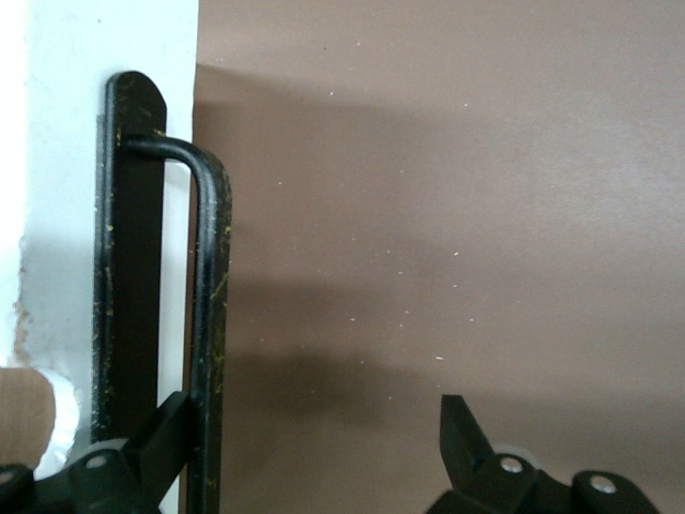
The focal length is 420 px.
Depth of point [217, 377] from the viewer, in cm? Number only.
13.4
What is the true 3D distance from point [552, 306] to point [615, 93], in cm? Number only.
13.6
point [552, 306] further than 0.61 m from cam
no
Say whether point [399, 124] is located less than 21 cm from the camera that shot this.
no
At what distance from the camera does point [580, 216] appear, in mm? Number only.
258
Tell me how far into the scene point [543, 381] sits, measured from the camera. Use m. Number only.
0.266
